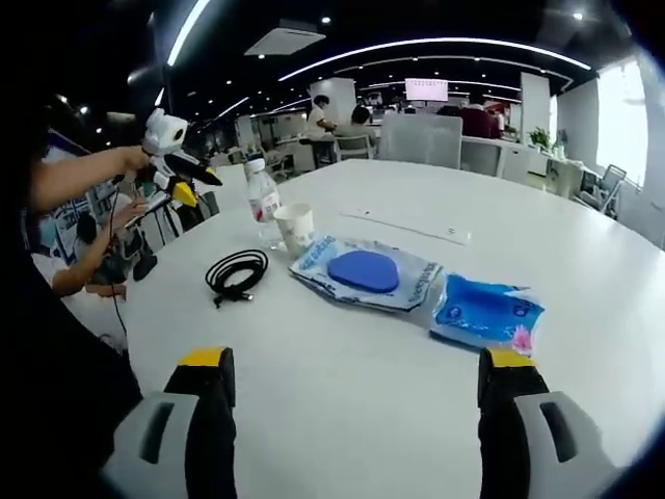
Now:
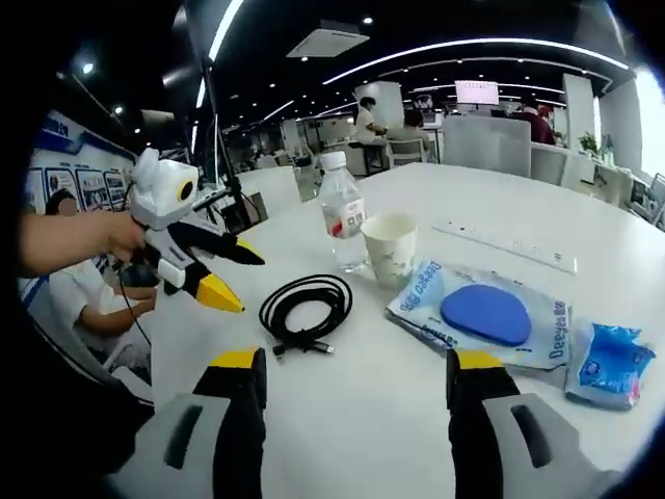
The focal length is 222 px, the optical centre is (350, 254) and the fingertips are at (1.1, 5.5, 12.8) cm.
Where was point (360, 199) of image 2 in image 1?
[274, 192]
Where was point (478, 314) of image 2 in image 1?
[355, 270]
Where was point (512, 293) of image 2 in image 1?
[388, 256]
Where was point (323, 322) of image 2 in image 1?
[246, 279]
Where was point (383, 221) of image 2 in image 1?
[289, 207]
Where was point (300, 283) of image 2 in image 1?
[235, 257]
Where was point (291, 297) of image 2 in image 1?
[229, 268]
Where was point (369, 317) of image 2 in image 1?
[278, 276]
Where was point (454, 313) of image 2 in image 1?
[336, 269]
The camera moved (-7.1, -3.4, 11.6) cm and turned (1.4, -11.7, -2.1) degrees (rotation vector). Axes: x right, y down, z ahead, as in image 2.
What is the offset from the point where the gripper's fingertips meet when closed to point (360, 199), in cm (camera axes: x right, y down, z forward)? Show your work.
In image 1: (274, 192)
Lens distortion: too large to triangulate
Estimated depth: about 30.0 cm
Right of the camera: about 1.3 cm
Down from the camera: about -7.6 cm
Offset = (right, down, depth) - fingertips = (1.3, -7.6, 30.0) - (1.1, 5.5, 12.8) = (0.2, -13.1, 17.2) cm
Between the fingers? no
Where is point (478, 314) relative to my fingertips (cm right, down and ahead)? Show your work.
In image 1: (355, 270)
Lens distortion: too large to triangulate
Estimated depth: about 21.4 cm
Right of the camera: about 14.5 cm
Down from the camera: about 6.8 cm
Offset = (right, down, depth) - fingertips = (14.5, 6.8, 21.4) - (1.1, 5.5, 12.8) = (13.4, 1.3, 8.6) cm
Between the fingers? no
